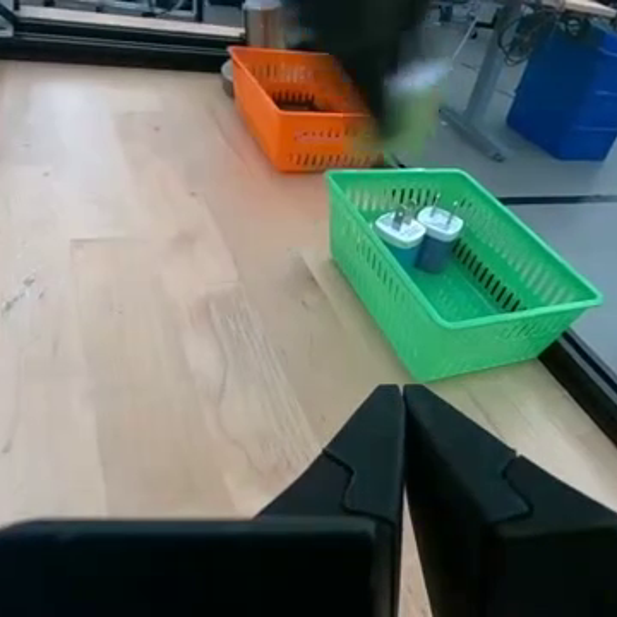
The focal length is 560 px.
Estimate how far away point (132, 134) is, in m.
0.464
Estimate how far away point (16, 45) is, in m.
0.525
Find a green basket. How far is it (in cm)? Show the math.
Location: (463, 271)
Endpoints: (364, 170), (527, 360)
Size in the image = √((527 - 364)² + (360 - 170)²) = 250 px
Physical size ≈ 16.0 cm
Distance from the camera = focal length · physical size / size in the image = 560 · 16.0 / 250 = 35.8 cm
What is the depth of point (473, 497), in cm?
6.3
